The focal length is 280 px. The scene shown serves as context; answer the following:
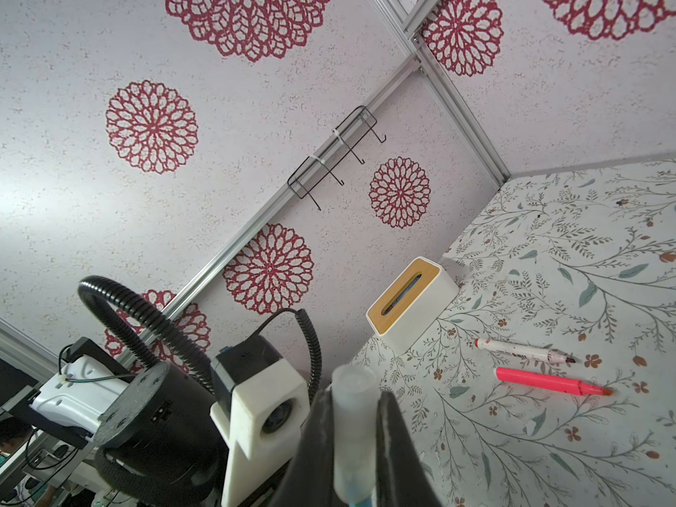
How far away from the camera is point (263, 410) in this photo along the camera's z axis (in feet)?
0.428

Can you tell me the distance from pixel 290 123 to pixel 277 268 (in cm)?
31.7

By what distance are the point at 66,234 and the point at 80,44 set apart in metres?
0.342

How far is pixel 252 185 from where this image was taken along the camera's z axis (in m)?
0.655

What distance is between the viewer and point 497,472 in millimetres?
302

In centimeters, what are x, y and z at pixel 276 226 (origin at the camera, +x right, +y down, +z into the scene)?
(-14.2, -6.0, 67.9)

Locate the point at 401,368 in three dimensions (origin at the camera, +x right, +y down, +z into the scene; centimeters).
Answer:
(11.9, 20.0, 52.9)

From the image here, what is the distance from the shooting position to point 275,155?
65.4 cm

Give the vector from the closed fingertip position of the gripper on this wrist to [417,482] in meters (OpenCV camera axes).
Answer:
(0.012, -0.003, -0.036)

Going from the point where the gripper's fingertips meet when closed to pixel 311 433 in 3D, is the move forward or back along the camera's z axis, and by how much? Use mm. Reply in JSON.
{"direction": "back", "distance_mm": 20}

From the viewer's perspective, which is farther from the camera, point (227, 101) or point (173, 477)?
point (227, 101)

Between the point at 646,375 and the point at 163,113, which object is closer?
the point at 646,375

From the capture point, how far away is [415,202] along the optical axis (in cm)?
73.4

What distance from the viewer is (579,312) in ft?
1.133

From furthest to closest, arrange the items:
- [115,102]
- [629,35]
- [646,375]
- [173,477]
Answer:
1. [115,102]
2. [629,35]
3. [646,375]
4. [173,477]

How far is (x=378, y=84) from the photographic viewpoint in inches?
26.35

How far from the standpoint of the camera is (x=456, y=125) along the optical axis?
2.368 ft

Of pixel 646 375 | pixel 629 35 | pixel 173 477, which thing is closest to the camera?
pixel 173 477

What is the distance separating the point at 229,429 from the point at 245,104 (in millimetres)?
632

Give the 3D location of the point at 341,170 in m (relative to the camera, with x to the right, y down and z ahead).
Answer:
(0.009, -0.189, 0.686)

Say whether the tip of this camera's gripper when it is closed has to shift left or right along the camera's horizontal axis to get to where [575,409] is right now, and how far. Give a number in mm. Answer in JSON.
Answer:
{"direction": "right", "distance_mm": 244}

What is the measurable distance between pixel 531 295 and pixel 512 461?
0.220 metres

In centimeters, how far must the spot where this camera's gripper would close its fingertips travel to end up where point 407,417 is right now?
41.2

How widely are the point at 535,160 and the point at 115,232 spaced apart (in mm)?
947

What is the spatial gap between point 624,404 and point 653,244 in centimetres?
20.2

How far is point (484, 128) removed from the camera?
693mm
